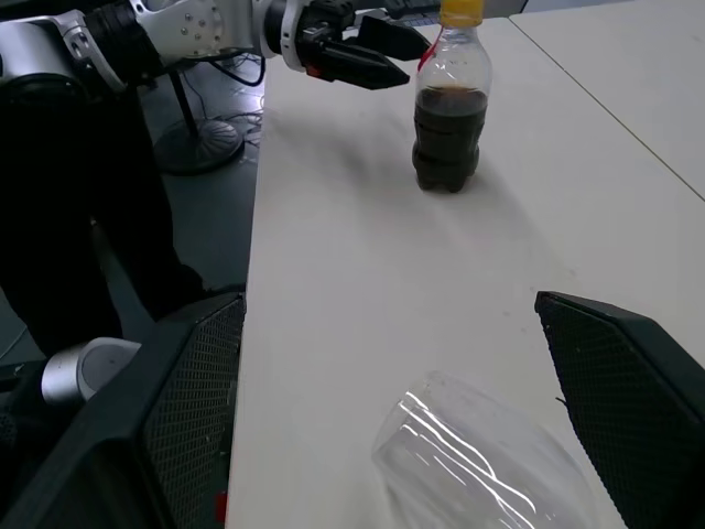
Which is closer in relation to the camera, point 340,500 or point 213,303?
point 213,303

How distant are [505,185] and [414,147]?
92 mm

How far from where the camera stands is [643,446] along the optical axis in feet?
0.22

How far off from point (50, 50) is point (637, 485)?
1.471 feet

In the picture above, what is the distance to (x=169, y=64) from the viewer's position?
379 millimetres

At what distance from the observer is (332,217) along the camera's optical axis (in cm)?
38.1

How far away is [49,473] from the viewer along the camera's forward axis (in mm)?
52

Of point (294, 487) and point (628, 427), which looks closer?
point (628, 427)

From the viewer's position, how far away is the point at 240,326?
3.94 inches

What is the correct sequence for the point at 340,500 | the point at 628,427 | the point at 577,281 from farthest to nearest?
the point at 577,281, the point at 340,500, the point at 628,427

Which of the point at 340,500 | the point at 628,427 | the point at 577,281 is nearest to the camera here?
the point at 628,427

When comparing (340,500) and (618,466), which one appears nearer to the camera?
(618,466)

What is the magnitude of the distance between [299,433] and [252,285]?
0.409 feet

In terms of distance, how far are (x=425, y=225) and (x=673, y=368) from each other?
306 mm

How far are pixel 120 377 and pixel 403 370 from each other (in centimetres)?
22.6

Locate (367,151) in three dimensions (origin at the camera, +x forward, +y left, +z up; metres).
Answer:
(0.445, -0.021, 0.117)

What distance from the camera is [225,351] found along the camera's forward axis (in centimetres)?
8.8

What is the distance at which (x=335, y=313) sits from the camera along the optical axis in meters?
0.31

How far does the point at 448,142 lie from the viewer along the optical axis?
34.2cm

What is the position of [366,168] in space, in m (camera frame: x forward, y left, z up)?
(0.426, -0.019, 0.096)

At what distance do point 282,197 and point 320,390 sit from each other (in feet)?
0.66

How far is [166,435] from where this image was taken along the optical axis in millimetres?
62

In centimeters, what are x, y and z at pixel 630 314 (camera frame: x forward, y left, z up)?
(7.9, -5.2, -0.9)
